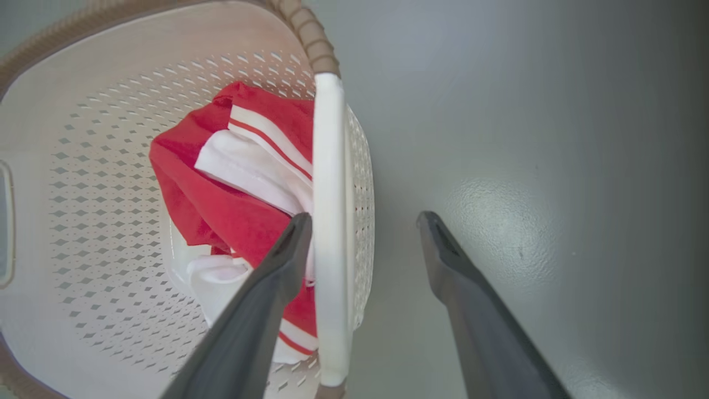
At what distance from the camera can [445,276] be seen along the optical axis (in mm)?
79

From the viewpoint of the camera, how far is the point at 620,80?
0.614 feet

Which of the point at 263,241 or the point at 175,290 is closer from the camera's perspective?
the point at 263,241

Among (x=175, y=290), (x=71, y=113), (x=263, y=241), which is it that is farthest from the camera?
(x=175, y=290)

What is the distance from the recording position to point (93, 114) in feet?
0.675

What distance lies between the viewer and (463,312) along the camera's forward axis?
6.7 centimetres

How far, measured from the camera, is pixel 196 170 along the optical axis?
16.0cm

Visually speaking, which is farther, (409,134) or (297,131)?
(409,134)

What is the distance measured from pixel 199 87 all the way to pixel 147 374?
205 mm

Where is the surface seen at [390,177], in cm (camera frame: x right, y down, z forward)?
(3.2, -1.8, 23.5)

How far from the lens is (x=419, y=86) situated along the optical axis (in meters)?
0.228

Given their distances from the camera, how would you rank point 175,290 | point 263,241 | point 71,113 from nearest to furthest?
point 263,241
point 71,113
point 175,290

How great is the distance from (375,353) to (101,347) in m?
0.212

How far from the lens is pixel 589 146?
7.63 inches

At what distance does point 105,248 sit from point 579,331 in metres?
0.392

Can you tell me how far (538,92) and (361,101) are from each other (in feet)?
0.455

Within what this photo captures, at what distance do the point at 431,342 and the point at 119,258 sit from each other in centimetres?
28.4

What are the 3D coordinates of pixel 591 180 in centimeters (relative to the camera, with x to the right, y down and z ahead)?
(17.5, -1.4, 19.4)

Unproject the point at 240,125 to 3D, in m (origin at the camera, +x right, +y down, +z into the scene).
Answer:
(-0.067, -0.043, 0.159)

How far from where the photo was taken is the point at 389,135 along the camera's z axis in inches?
9.22

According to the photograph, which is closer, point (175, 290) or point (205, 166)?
point (205, 166)

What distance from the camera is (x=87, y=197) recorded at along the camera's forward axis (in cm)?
21.6
